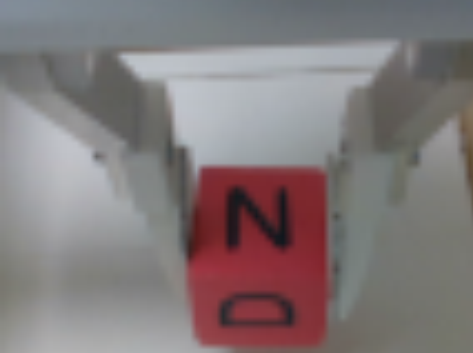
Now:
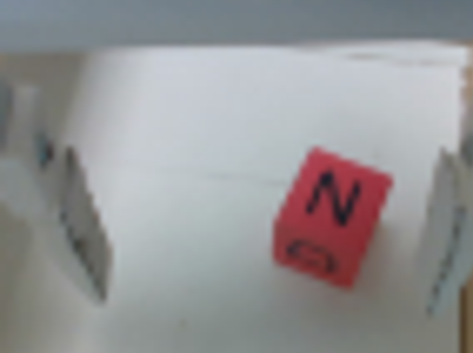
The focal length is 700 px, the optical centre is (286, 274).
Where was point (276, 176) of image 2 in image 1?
hidden
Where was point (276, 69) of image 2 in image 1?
[223, 101]
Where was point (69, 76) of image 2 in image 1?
out of view
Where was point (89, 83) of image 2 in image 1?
out of view
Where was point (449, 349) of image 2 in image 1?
out of view
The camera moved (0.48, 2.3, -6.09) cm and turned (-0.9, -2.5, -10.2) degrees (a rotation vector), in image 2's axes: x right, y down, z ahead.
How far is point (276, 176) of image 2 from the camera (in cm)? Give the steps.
In image 1: hidden, so can't triangulate
Depth by eye ≈ 30.0 cm
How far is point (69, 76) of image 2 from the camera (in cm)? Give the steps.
In image 1: out of view, so can't triangulate
Depth by eye ≈ 31.6 cm
